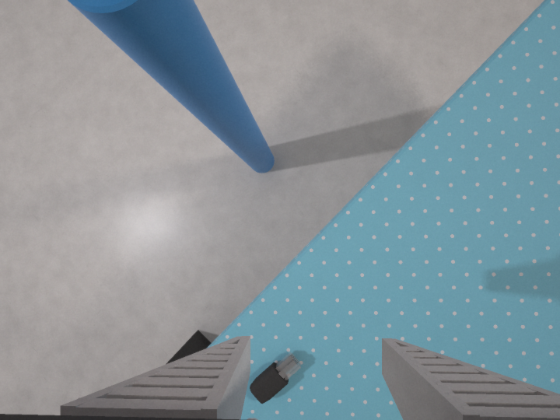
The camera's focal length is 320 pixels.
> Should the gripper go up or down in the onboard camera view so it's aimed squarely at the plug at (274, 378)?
Go down.
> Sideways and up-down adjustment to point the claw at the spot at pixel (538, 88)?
Approximately 0.174 m right and 0.146 m up.
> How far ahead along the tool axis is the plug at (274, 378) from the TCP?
Looks like 0.112 m.
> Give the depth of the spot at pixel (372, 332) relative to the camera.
That's 0.239 m.
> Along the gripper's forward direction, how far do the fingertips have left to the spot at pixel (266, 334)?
That'd be 0.125 m.
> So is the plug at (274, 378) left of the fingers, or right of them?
Left, no doubt.
